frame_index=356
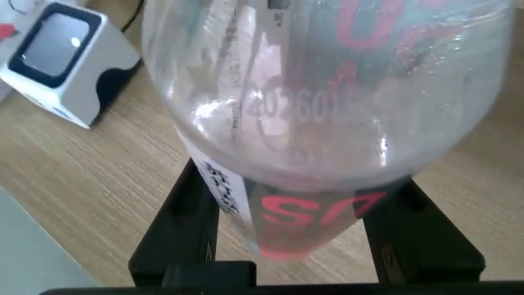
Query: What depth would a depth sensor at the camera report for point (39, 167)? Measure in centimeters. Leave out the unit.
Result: 29.1
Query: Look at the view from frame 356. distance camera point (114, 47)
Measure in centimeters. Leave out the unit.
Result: 28.2
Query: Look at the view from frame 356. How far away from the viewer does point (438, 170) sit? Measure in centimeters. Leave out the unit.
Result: 23.1
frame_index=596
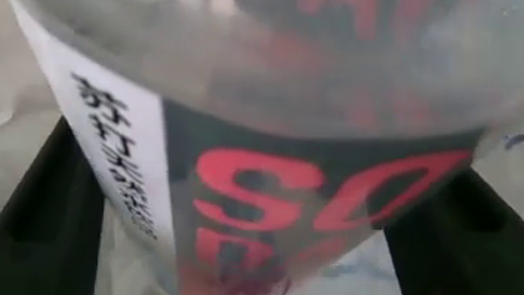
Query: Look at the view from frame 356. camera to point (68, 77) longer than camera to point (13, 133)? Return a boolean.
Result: false
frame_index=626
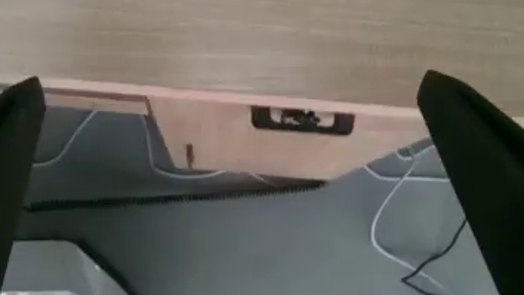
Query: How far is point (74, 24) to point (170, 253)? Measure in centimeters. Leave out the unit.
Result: 74.6
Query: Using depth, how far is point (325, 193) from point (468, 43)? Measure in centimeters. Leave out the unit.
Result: 71.6
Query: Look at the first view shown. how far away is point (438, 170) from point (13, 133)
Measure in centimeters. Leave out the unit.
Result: 46.1
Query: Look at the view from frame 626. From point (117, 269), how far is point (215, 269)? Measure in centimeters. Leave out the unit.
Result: 21.5
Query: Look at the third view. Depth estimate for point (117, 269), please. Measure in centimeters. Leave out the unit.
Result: 104.1
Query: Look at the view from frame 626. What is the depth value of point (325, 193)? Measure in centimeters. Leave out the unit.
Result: 113.3
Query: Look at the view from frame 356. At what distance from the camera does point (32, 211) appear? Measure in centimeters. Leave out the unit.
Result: 27.0
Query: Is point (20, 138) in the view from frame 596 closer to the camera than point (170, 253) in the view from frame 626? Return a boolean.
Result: true
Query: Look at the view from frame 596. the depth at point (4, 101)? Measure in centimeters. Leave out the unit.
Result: 16.2
